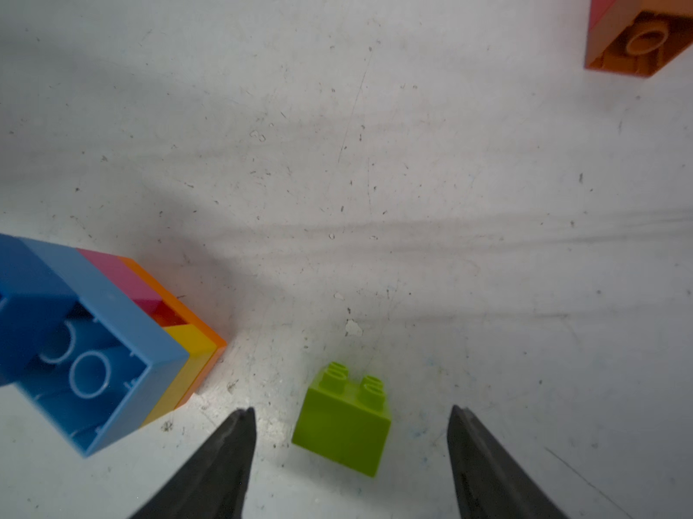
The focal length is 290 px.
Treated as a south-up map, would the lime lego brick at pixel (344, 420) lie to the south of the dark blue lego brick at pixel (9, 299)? No.
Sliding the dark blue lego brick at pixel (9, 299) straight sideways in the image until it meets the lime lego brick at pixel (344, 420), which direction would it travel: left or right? Right.
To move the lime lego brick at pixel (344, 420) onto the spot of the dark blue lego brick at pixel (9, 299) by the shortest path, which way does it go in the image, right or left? Left.
